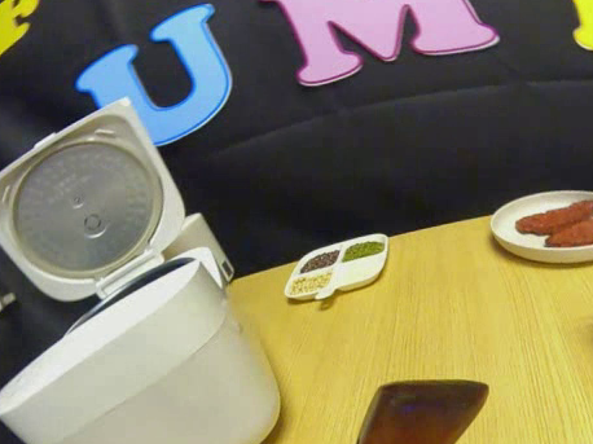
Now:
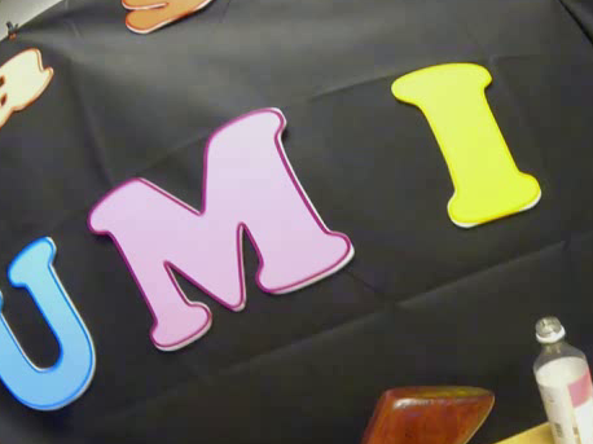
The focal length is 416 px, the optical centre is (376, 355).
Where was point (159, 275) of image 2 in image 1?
[320, 29]
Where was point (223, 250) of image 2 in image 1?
[386, 19]
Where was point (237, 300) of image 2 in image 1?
[390, 54]
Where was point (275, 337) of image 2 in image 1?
[416, 87]
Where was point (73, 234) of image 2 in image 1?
[234, 2]
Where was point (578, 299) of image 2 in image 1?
out of view
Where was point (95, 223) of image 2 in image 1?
out of view
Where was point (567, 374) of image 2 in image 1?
out of view
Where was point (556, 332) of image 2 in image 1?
out of view
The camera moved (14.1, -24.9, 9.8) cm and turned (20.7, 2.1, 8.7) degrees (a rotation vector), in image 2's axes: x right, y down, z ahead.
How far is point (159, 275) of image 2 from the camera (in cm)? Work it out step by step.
In image 1: (320, 29)
Lens distortion: too large to triangulate
Estimated depth ≈ 56.9 cm
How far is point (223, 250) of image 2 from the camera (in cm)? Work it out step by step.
In image 1: (386, 19)
Lens distortion: too large to triangulate
Estimated depth ≈ 56.5 cm
